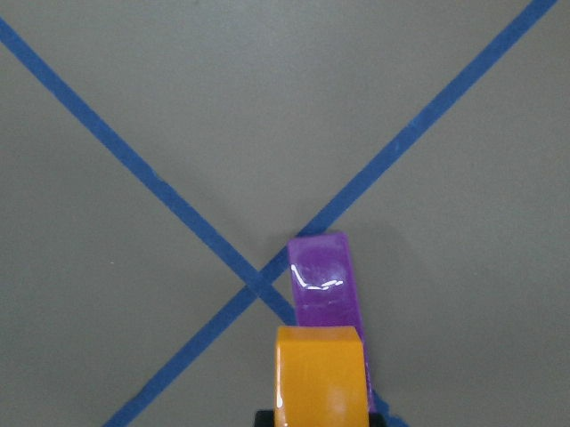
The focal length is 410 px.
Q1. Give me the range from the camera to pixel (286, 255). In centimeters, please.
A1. About 23.3 cm

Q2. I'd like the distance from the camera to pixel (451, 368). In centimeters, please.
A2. About 22.9 cm

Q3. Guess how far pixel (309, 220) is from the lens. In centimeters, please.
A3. About 23.3 cm

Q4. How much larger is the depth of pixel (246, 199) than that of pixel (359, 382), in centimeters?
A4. About 8.7 cm

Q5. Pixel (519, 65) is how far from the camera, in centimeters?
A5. About 22.5 cm

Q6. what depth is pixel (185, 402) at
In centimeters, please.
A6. About 23.8 cm

